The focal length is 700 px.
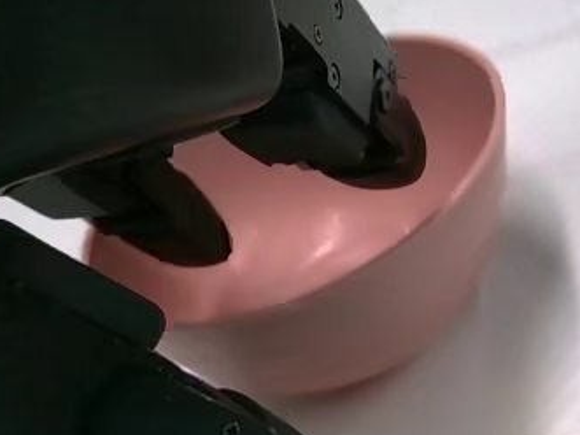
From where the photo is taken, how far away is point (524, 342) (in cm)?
19.1

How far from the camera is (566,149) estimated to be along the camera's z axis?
0.246m

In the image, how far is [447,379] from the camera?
0.192 metres

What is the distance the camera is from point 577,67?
28.0 centimetres

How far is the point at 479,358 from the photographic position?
19.3 centimetres

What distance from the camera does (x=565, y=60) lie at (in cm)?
28.8
